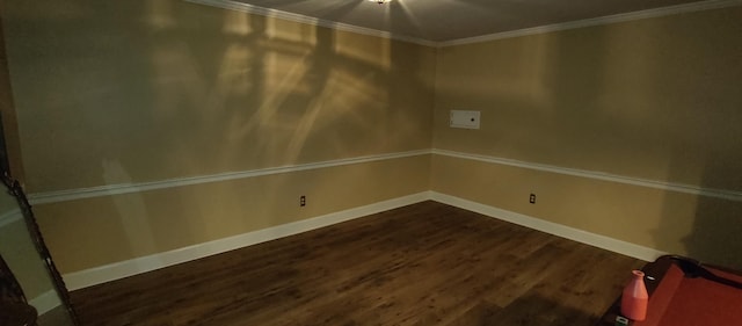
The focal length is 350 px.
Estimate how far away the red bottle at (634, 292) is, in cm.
124.6
